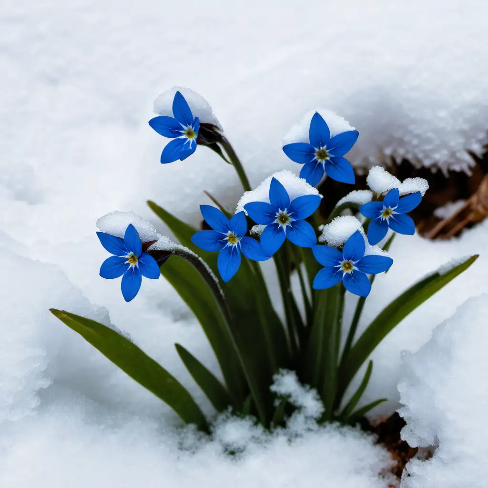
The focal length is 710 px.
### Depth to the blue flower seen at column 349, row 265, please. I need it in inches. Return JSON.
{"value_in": 8.8}

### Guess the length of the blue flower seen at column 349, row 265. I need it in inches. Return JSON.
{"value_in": 0.9}

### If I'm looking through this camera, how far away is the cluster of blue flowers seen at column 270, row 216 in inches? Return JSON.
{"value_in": 8.5}

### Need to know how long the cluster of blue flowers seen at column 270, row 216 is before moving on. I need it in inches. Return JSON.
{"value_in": 4.0}

